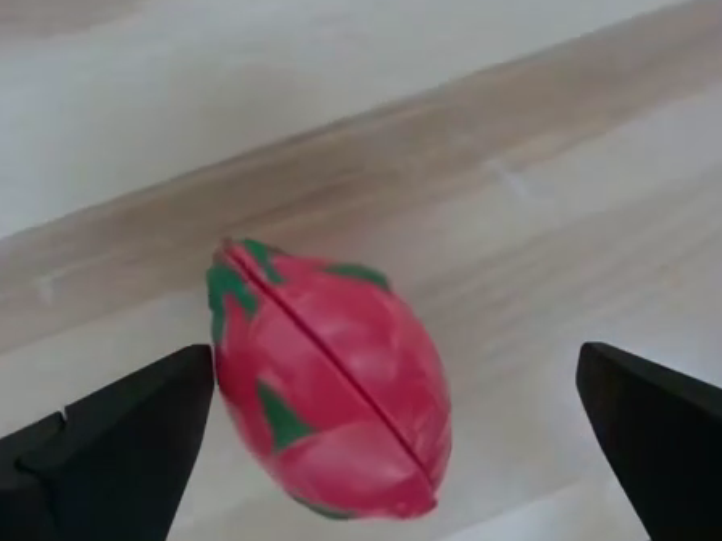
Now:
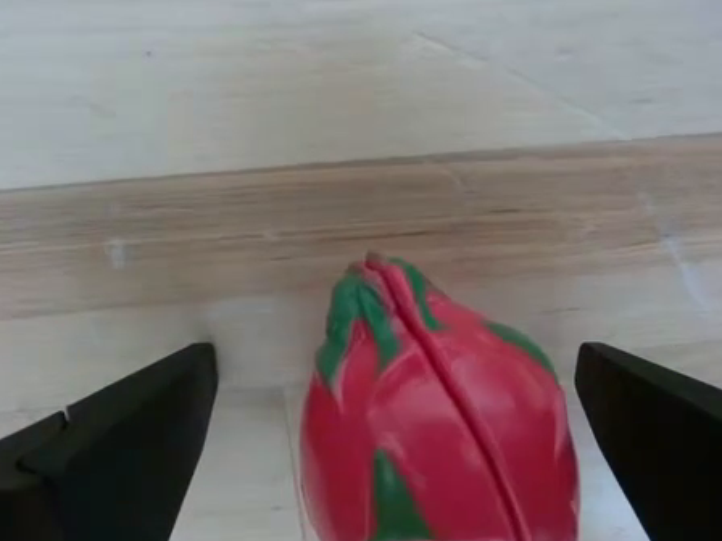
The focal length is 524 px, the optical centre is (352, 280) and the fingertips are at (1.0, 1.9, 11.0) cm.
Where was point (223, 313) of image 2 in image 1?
[146, 313]
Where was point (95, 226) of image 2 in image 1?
[23, 270]
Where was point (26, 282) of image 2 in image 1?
out of view
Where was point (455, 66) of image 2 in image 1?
[269, 69]
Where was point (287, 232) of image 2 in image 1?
[181, 234]
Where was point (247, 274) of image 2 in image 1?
[157, 277]
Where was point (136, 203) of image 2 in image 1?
[50, 245]
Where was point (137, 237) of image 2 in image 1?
[60, 271]
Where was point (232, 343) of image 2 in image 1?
[163, 335]
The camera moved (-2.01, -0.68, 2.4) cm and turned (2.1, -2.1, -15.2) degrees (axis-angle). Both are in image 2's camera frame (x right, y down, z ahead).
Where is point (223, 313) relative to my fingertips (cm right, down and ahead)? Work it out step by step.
In image 1: (146, 313)
Lens distortion: small
Without the rotation = (146, 313) rotated by (-2.1, 2.1, 15.2) degrees = (164, 279)
Disparity in x = 164 - 223 = -59 px
Pixels from centre = 164 - 352 = -188 px
Depth = (focal length * move right - pixels from centre * move ahead) / disparity = (524 * (-2.01) - (-188) * 2.4) / (-59) = (-1053.24 - (-451.2)) / (-59) = -602.04 / (-59) = 10.2 cm
Right of the camera = (x - centre x) * depth / focal length = (223 - 352) * 10.2 / 524 = -2.5 cm
Down from the camera = (y - centre y) * depth / focal length = (313 - 280) * 10.2 / 524 = 0.6 cm
Offset = (right, down, depth) - fingertips = (-2.5, 0.6, 10.2) - (1.0, 1.9, 11.0) = (-3.5, -1.3, -0.8) cm
Would the fingertips close on that exact spot? maybe
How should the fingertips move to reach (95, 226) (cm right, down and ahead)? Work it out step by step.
In image 1: (23, 270)
Lens distortion: small
Without the rotation = (23, 270) rotated by (-2.1, 2.1, 15.2) degrees = (61, 208)
Disparity in x = 61 - 95 = -34 px
Pixels from centre = 61 - 352 = -291 px
Depth = (focal length * move right - pixels from centre * move ahead) / disparity = (524 * (-2.01) - (-291) * 2.4) / (-34) = (-1053.24 - (-698.4)) / (-34) = -354.84 / (-34) = 10.4 cm
Right of the camera = (x - centre x) * depth / focal length = (95 - 352) * 10.4 / 524 = -5.1 cm
Down from the camera = (y - centre y) * depth / focal length = (226 - 280) * 10.4 / 524 = -1.1 cm
Offset = (right, down, depth) - fingertips = (-5.1, -1.1, 10.4) - (1.0, 1.9, 11.0) = (-6.1, -3.0, -0.6) cm
Would the fingertips close on that exact spot? no
